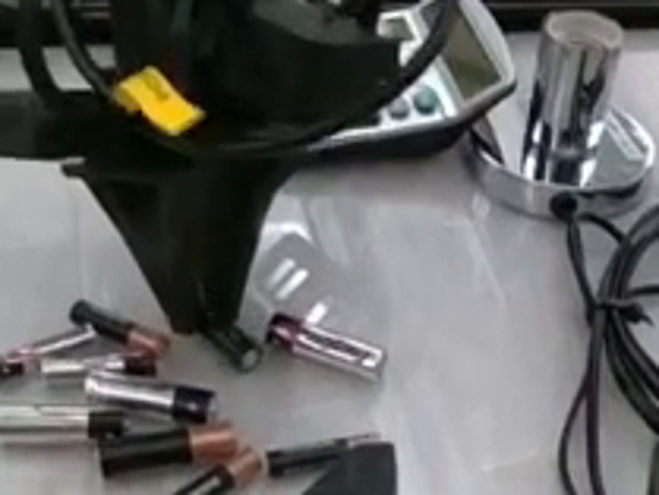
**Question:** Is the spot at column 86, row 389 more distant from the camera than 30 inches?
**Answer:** No.

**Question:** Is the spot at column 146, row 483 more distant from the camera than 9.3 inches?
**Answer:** Yes.

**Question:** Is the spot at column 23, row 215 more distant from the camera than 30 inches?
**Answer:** No.

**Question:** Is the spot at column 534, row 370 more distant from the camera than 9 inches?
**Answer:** Yes.

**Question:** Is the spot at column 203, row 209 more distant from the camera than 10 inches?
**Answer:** Yes.

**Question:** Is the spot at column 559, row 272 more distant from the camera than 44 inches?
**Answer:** No.

